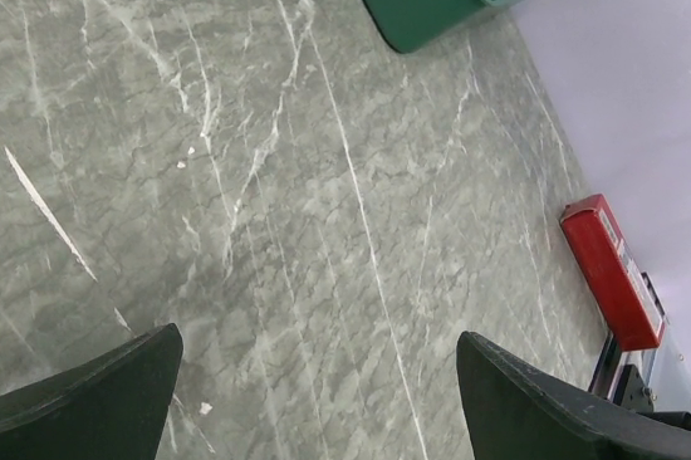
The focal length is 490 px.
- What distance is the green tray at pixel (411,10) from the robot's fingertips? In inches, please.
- 12.5 inches
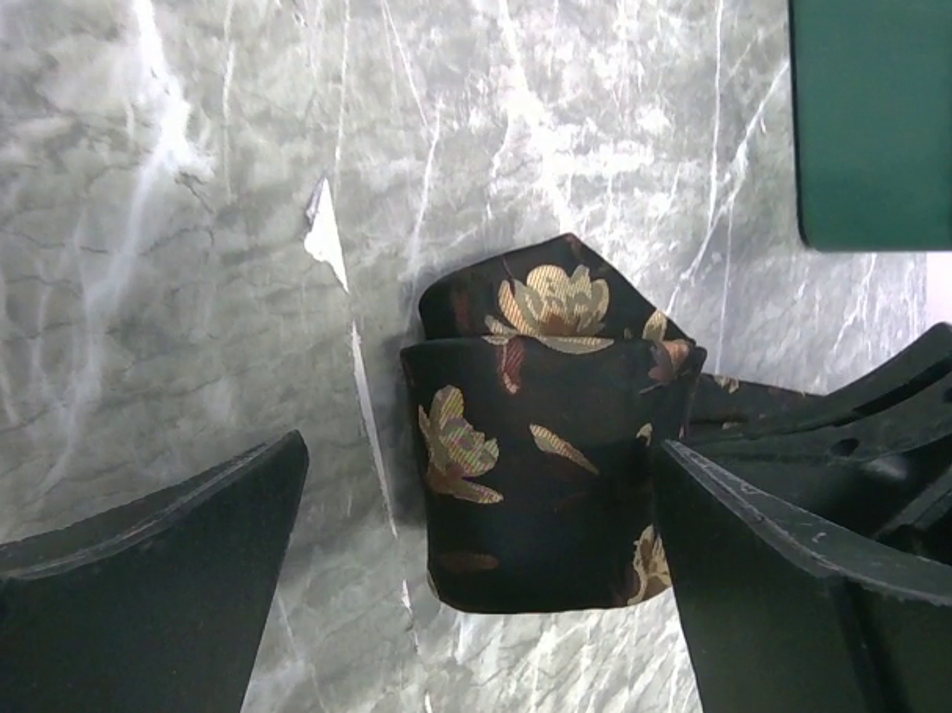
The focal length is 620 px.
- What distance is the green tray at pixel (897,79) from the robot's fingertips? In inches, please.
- 11.8 inches
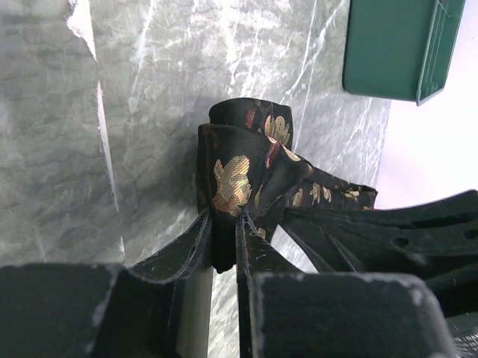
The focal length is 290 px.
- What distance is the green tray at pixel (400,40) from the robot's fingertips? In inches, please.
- 10.8 inches
